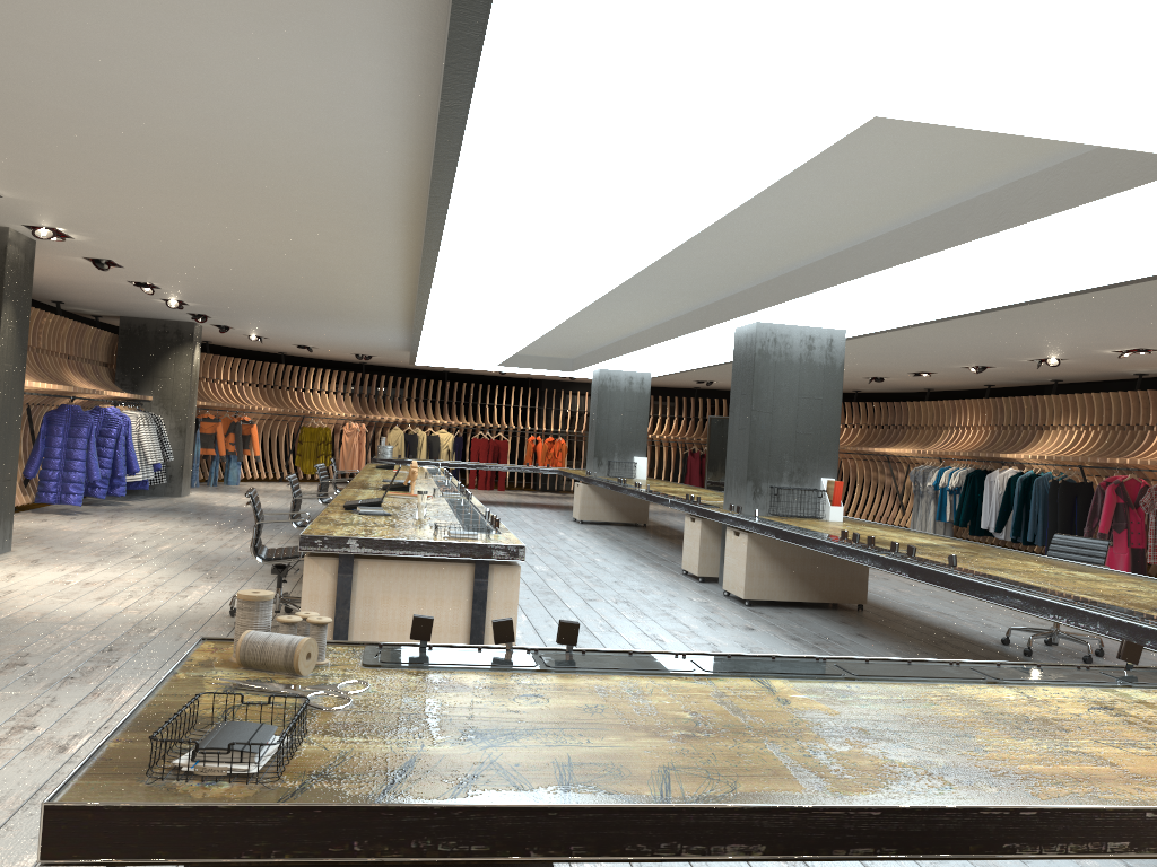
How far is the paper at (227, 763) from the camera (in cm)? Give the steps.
Edge pixels: (172, 763), (265, 763)
True size ~ 16.1 cm
Size in pixels = 265 - 172 = 93 px
Focal length ~ 1000 px
Distance = focal length * true size / size in pixels = 1000 * 16.1 / 93 = 173.1 cm
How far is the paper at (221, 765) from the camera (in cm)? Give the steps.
Edge pixels: (188, 764), (265, 764)
True size ~ 13.3 cm
Size in pixels = 265 - 188 = 77 px
Distance = focal length * true size / size in pixels = 1000 * 13.3 / 77 = 172.7 cm
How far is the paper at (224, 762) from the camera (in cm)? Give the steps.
Edge pixels: (171, 763), (267, 762)
True size ~ 16.5 cm
Size in pixels = sqrt((267 - 171)**2 + (763 - 762)**2) = 96 px
Distance = focal length * true size / size in pixels = 1000 * 16.5 / 96 = 171.9 cm
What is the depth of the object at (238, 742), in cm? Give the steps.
Edge pixels: (150, 735), (303, 741)
True size ~ 26.2 cm
Size in pixels = sqrt((303 - 150)**2 + (741 - 735)**2) = 153 px
Distance = focal length * true size / size in pixels = 1000 * 26.2 / 153 = 171.2 cm
